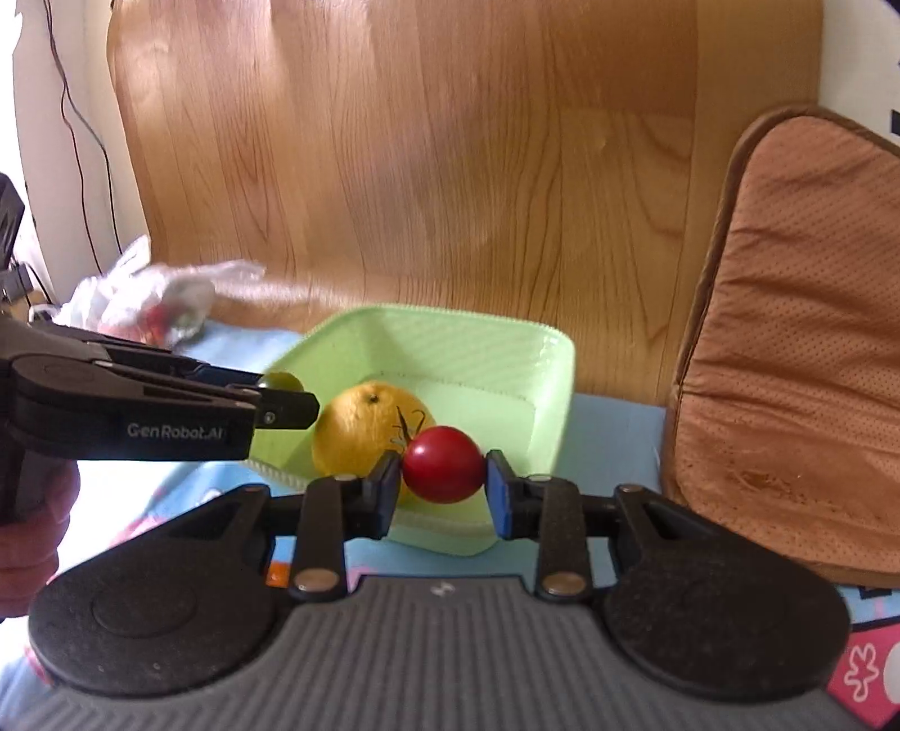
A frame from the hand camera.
Input: Tell me how far into the scene the brown cushion at (798,338) sits, measured from the camera. [mm]
Output: 224
Input: Is it the yellow fruit at (358,425) or the red tomato at (445,468) that's farther from the camera?
Output: yellow fruit
Input: What's the red tomato at (445,468)'s width? [mm]
Output: 24
Input: Estimate the distance that separates the yellow fruit at (358,425) and the red tomato at (445,468). [mm]
Output: 63
